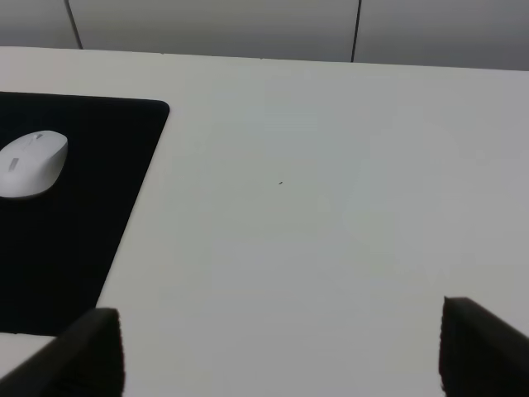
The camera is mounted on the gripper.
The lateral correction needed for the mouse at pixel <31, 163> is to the left.
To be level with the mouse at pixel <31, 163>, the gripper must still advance 0.377 m.
